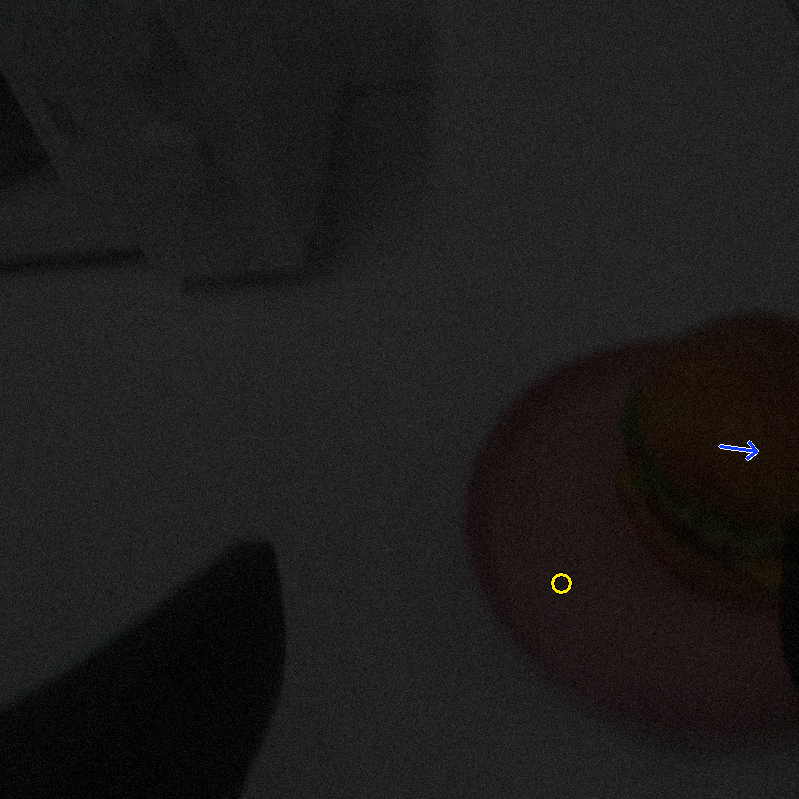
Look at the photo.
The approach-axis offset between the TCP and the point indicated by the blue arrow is 19.1 centimeters.
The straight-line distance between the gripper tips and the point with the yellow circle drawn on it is 27.2 centimeters.
